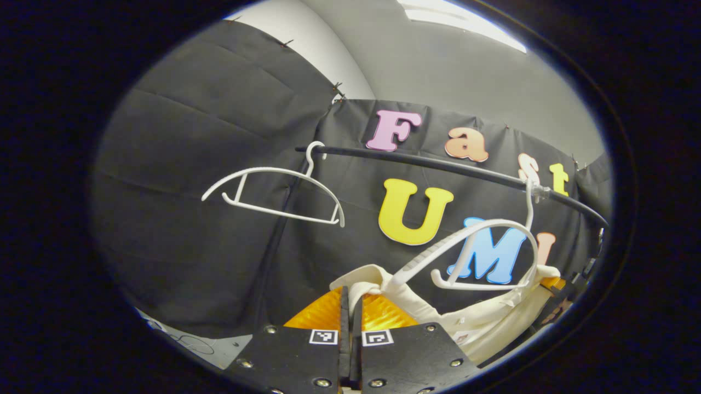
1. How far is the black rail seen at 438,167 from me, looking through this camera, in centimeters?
Around 31.3 cm.
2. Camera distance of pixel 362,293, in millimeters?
109 mm, roughly.
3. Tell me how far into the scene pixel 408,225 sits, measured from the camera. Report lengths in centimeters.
I'd estimate 63.7 cm.
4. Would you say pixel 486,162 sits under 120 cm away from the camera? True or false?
true
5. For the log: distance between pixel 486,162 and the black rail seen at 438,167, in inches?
Straight line: 18.3 in.
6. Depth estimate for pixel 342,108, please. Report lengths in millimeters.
Depth: 897 mm.
